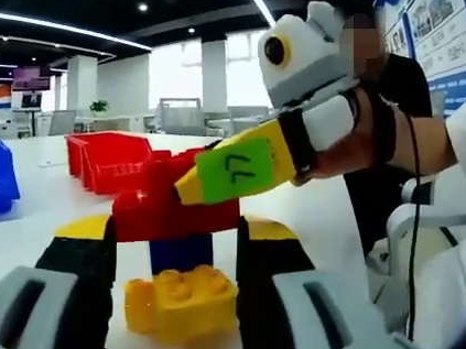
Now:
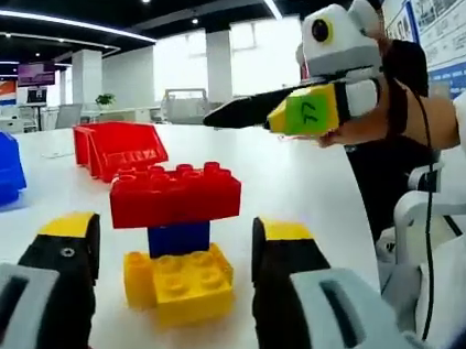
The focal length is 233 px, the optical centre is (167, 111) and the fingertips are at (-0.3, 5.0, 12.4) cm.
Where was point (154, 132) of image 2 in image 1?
[147, 145]
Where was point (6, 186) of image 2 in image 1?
out of view
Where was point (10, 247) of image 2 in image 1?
[8, 258]
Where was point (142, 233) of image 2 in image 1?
[144, 248]
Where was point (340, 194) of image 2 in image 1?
[332, 204]
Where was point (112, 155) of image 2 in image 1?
[105, 168]
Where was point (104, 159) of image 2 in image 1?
[97, 171]
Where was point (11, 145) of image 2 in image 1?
[5, 155]
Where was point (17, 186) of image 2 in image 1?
[10, 197]
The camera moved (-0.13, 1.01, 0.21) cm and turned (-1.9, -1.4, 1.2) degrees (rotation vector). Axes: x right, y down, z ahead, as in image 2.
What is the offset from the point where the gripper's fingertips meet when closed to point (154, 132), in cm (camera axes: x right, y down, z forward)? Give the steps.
Match in image 1: (147, 145)
Lens distortion: small
Corrected for the turn = (147, 145) rotated by (1.9, 1.4, -1.2) degrees = (153, 137)
Disparity in y = 137 − 132 = 5 px, too small to triangulate
Depth by eye ≈ 38.1 cm
Right of the camera = (x − centre x) × depth / focal length = (154 − 167) × 38.1 / 233 = -2.1 cm
Down from the camera = (y − centre y) × depth / focal length = (132 − 111) × 38.1 / 233 = 3.4 cm
From the fingertips = (right, down, depth) − fingertips = (-2.1, 3.4, 38.1) − (-0.3, 5.0, 12.4) = (-1.8, -1.6, 25.7) cm
Between the fingers? no
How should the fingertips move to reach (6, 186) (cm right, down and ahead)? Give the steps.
Match in image 1: out of view, so can't triangulate
Depth by eye ≈ 22.0 cm
Right of the camera ≈ -19.5 cm
Down from the camera ≈ 9.1 cm
From the fingertips = (right, down, depth) − fingertips = (-19.5, 9.1, 22.0) − (-0.3, 5.0, 12.4) = (-19.2, 4.1, 9.6) cm
Between the fingers? no
